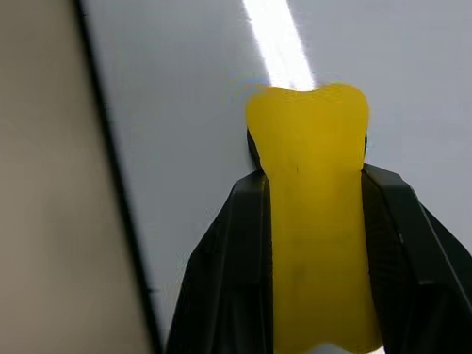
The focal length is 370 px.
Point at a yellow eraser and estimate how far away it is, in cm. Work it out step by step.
Pixel: (307, 156)
Edge pixels: (307, 90), (320, 344)
Span in pixels = sqrt((320 - 307)^2 + (344 - 90)^2) = 254 px
True span ≈ 6.2 cm
Depth = focal length * true span / span in pixels = 370 * 6.2 / 254 = 9.0 cm
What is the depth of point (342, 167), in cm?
9.2
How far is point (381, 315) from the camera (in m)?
0.076
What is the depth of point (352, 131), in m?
0.098
